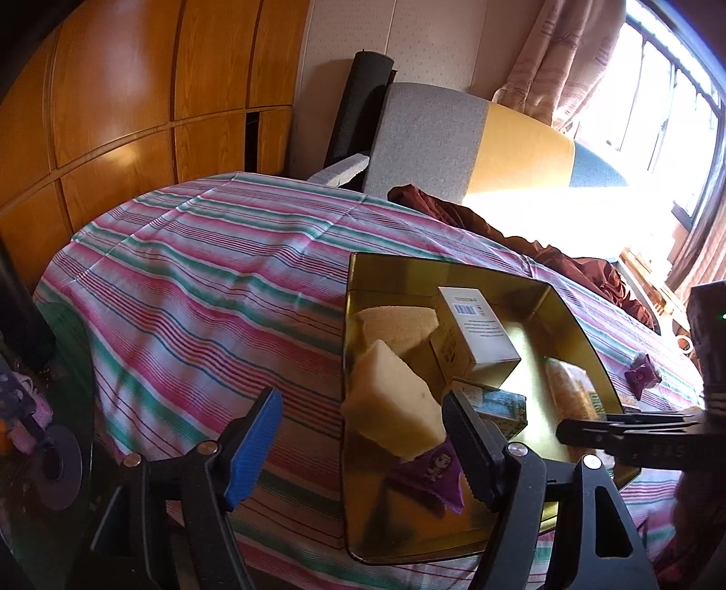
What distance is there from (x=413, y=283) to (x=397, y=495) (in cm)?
23.0

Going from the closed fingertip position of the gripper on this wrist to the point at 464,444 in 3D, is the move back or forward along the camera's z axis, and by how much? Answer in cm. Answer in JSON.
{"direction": "back", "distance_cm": 4.4}

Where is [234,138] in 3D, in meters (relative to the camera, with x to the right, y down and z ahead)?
(-0.486, -0.686, 0.826)

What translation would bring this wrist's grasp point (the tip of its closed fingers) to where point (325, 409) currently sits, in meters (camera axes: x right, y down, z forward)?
(-0.029, 0.040, 0.086)

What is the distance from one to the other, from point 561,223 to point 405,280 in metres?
0.961

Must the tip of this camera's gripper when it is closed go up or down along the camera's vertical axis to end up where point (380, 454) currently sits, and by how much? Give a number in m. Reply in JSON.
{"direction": "down", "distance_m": 0.069}

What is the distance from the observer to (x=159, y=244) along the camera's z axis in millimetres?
340

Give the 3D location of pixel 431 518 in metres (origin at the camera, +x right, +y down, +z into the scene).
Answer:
(0.051, 0.146, 0.159)

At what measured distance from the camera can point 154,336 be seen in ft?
0.735

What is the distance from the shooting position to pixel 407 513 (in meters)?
0.162

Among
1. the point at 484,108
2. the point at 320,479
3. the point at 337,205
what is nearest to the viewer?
the point at 320,479

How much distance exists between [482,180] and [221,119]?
97.5 centimetres

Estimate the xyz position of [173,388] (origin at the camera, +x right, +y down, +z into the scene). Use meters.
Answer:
(-0.165, 0.062, 0.199)

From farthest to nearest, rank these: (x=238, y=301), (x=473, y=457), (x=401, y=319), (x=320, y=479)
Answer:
(x=238, y=301)
(x=401, y=319)
(x=320, y=479)
(x=473, y=457)

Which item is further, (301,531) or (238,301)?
(238,301)

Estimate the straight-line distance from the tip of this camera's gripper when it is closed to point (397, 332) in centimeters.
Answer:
8.9

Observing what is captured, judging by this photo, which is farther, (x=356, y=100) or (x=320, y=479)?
(x=356, y=100)

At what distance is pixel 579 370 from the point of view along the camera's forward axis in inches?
7.07

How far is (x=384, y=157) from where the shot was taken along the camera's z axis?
92.7 cm

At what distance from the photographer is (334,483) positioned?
173mm

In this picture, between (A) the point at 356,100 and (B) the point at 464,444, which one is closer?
(B) the point at 464,444

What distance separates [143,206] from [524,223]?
1.211 metres

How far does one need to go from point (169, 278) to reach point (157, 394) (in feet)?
0.531

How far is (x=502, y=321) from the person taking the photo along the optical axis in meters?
0.327

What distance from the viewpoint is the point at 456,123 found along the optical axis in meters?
0.794

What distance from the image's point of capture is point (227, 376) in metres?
0.220

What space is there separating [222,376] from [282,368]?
0.180ft
